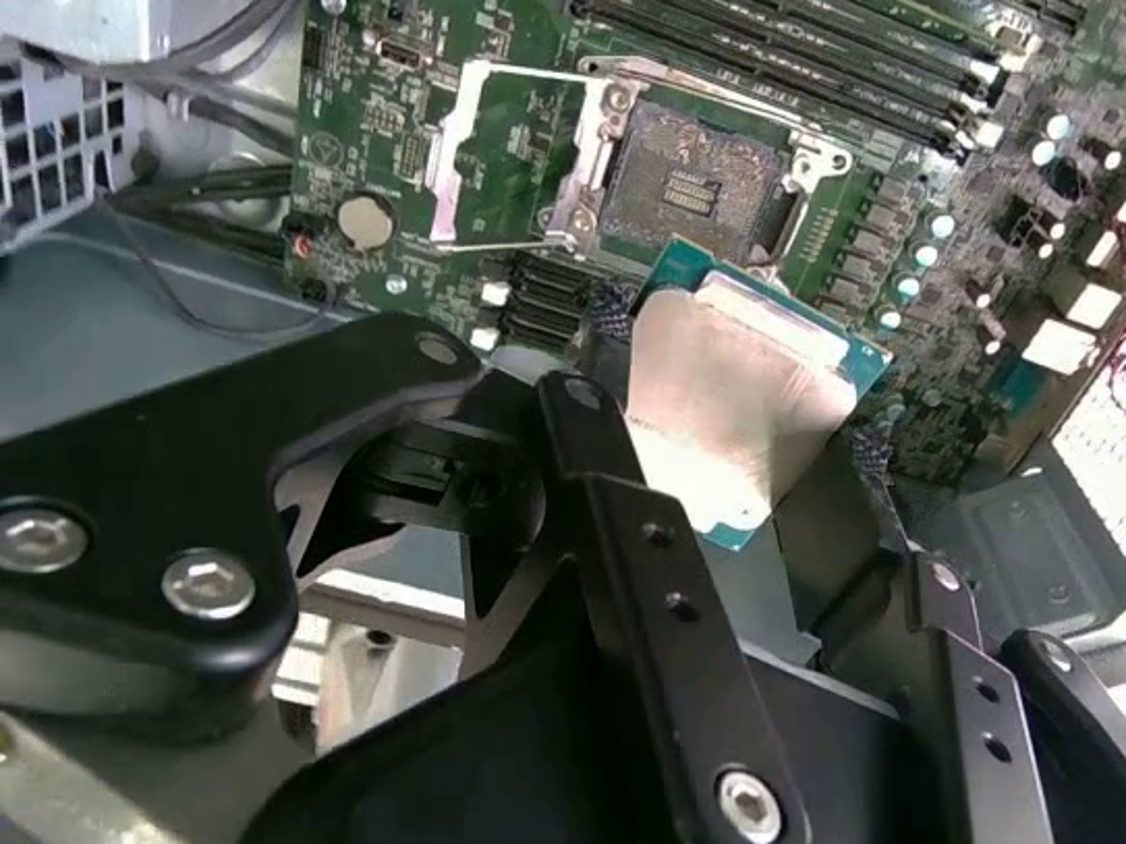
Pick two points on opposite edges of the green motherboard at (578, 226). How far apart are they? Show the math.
True span: about 30.2 cm
Edges: (287, 226), (1100, 226)
Span in the image = 1100 - 287 = 813 px
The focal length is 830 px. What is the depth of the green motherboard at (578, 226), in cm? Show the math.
Depth = focal length * true span / span in the image = 830 * 30.2 / 813 = 30.8 cm
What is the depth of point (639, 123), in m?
0.29
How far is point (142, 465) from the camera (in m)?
0.07
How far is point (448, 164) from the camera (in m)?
0.25
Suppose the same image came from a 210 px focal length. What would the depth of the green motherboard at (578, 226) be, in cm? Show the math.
Depth = focal length * true span / span in the image = 210 * 30.2 / 813 = 7.8 cm
